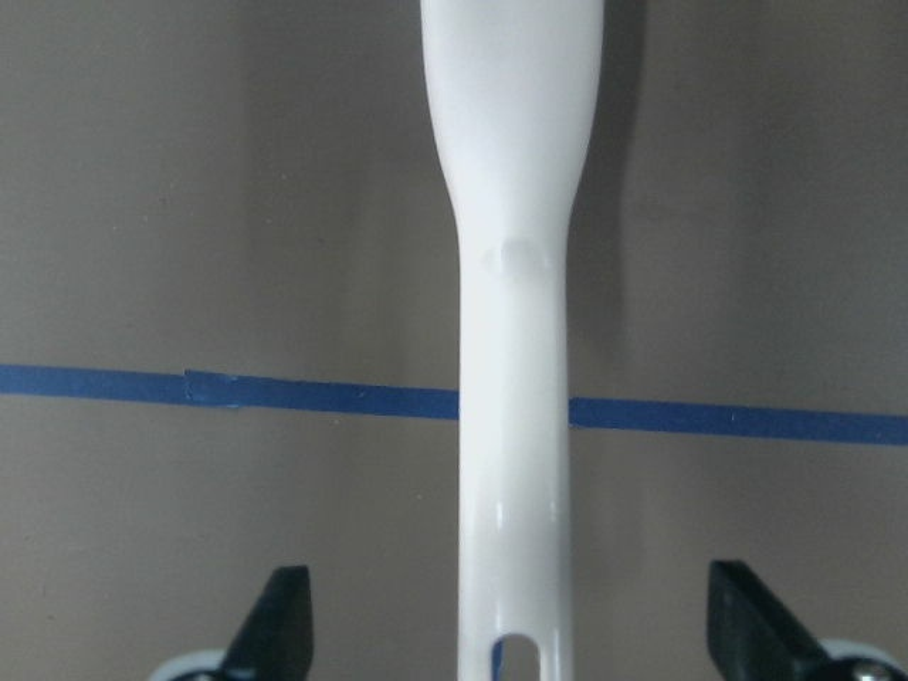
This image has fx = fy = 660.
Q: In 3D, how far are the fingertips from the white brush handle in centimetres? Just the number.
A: 11.8
